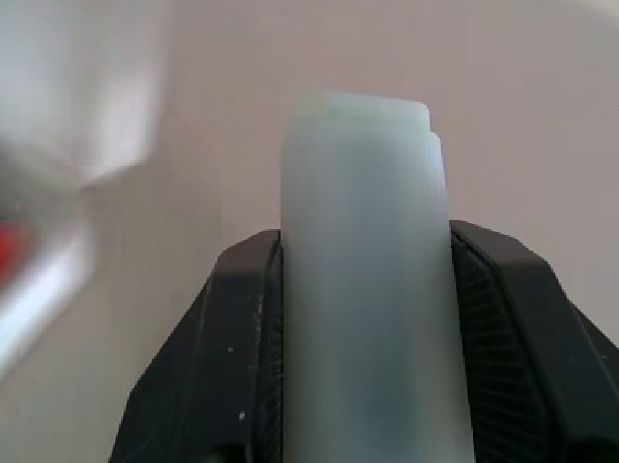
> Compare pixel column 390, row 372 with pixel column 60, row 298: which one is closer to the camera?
pixel column 390, row 372
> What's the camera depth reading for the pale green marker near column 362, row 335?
Roughly 8.2 cm.
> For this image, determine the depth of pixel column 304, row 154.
Around 9.4 cm.
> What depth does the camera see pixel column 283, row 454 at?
I'd say 8.0 cm.
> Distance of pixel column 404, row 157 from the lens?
I'd estimate 9.2 cm.
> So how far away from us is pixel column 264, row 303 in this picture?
7.0 cm or so.
